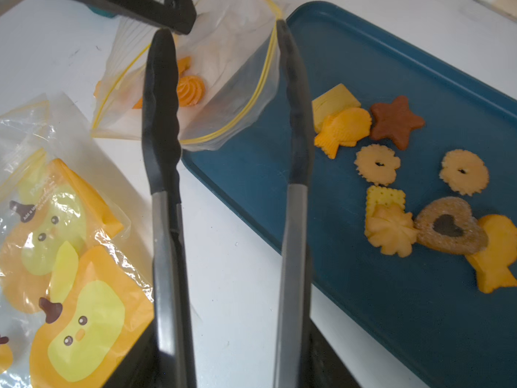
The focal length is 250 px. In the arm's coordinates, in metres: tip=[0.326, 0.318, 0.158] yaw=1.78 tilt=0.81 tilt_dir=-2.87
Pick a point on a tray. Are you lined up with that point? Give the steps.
Tray: pixel (489, 347)
Where the gripper would land if lowered straight down: (236, 307)
Offset right in the picture ~ 0.208 m
Offset up in the picture ~ -0.026 m
Picture right, in the arm's axes = (cos(yaw), sin(yaw)) = (cos(1.78), sin(1.78)) = (-0.208, 0.978)
Picture up, in the arm's axes = (-sin(yaw), cos(yaw)) = (-0.978, -0.208)
Move = offset right * picture right + offset up * picture up = 0.208 * (-0.208, 0.978) + (-0.026) * (-0.978, -0.208) = (-0.018, 0.209) m
New position = tip + move = (0.326, 0.318) + (-0.018, 0.209) = (0.308, 0.527) m
Distance to move = sqrt((-0.018)**2 + 0.209**2) = 0.210 m
Lined up (within 0.02 m)? 0.210 >= 0.02, so no
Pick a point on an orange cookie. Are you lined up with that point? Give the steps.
Orange cookie: pixel (464, 171)
Where the gripper would land if lowered straight down: (236, 307)
Offset right in the picture ~ 0.224 m
Offset up in the picture ~ 0.118 m
Picture right, in the arm's axes = (cos(yaw), sin(yaw)) = (cos(1.78), sin(1.78)) = (-0.208, 0.978)
Picture up, in the arm's axes = (-sin(yaw), cos(yaw)) = (-0.978, -0.208)
Move = offset right * picture right + offset up * picture up = 0.224 * (-0.208, 0.978) + 0.118 * (-0.978, -0.208) = (-0.162, 0.195) m
New position = tip + move = (0.326, 0.318) + (-0.162, 0.195) = (0.164, 0.513) m
Distance to move = sqrt((-0.162)**2 + 0.195**2) = 0.254 m
Lined up (within 0.02 m)? 0.254 >= 0.02, so no
